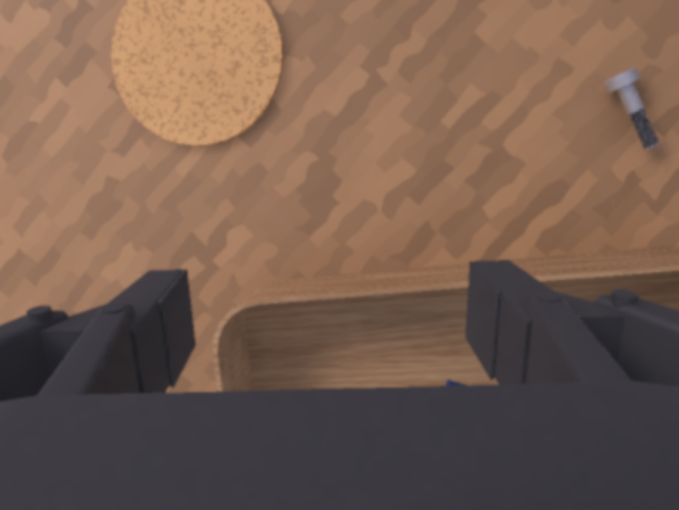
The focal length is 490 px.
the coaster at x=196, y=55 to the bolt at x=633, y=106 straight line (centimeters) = 23.3
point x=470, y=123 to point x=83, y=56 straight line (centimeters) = 22.6
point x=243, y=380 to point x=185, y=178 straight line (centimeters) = 12.2
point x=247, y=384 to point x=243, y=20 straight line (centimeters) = 20.6
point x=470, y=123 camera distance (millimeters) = 273
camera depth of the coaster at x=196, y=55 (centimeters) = 27.3
